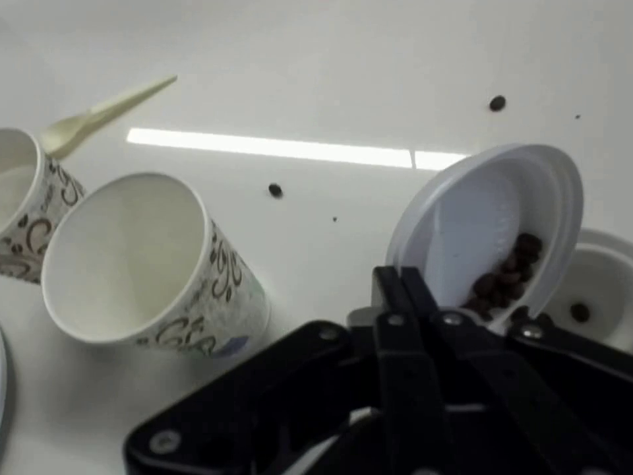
How far away from the viewer does the coffee lid at <470, 237> sit (mm)?
190mm
the depth at point <256, 123> (mm)?
392mm
Tell me how far into the scene point <265, 154> sits, measured from the camera. (in mm)
375mm
Depth check: is point <622, 192> in front of point <359, 165> from the camera's point of view?
Yes
What's the camera depth reading for point <556, 74> (mm)?
333mm
